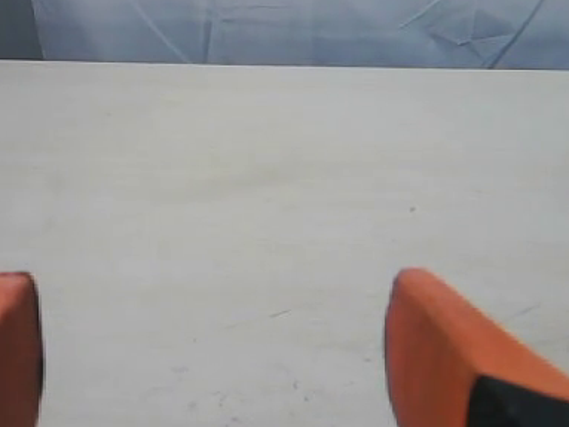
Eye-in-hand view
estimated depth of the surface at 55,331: 40.7 centimeters
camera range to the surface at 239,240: 48.1 centimeters
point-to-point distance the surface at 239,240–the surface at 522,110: 29.9 centimeters
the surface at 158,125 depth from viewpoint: 61.1 centimeters
